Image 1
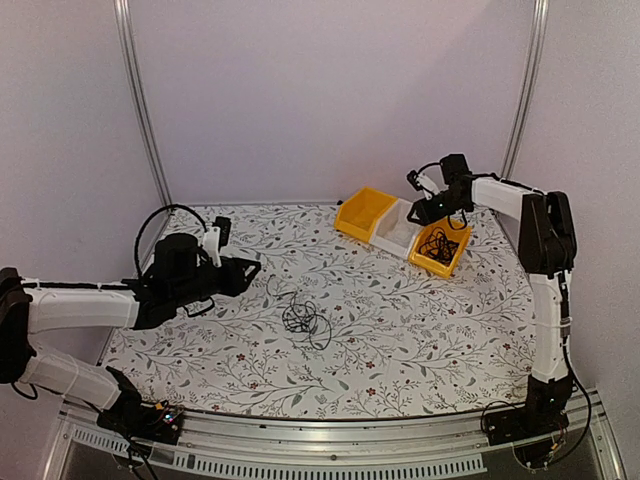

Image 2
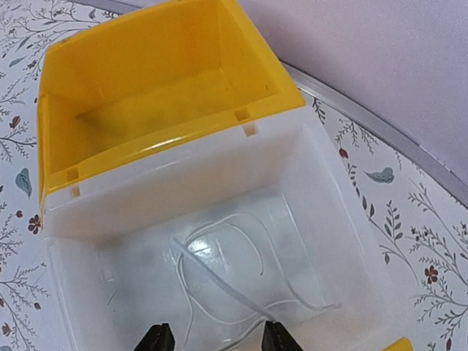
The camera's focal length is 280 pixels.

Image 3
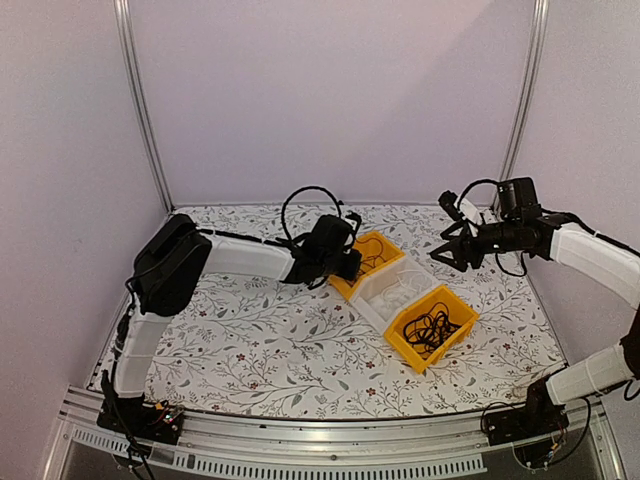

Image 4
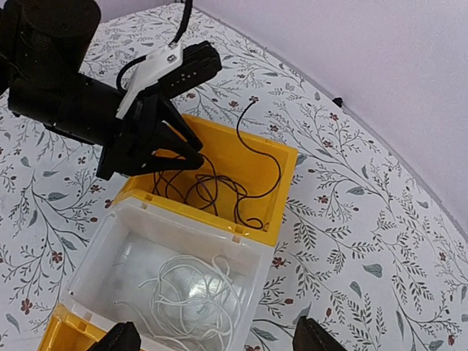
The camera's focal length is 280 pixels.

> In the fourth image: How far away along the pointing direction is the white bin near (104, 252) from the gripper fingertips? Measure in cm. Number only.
15.9
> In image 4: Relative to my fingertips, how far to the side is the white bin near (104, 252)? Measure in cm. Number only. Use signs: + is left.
+11.3
